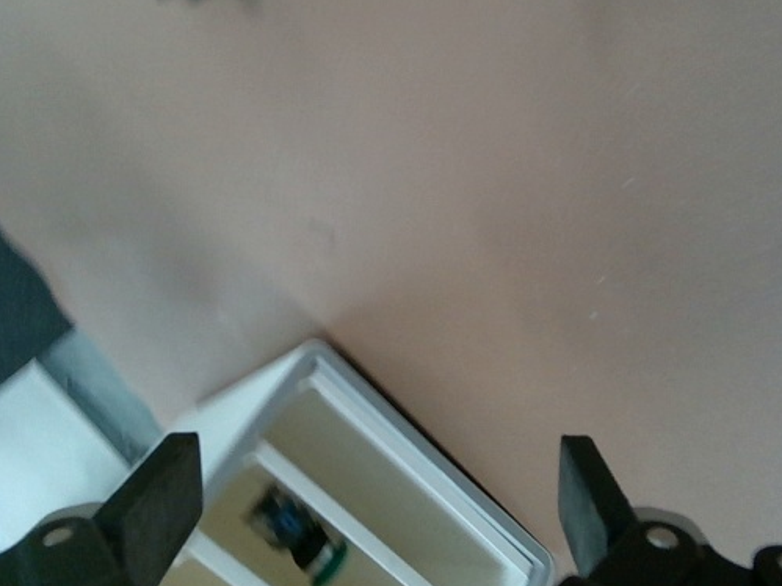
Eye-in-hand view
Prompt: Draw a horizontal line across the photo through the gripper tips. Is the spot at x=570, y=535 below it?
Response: Yes

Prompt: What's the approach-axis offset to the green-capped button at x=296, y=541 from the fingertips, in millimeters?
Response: Around 269 mm

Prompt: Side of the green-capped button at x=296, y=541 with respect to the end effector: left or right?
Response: Left

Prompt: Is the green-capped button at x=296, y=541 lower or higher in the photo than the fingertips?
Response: Lower

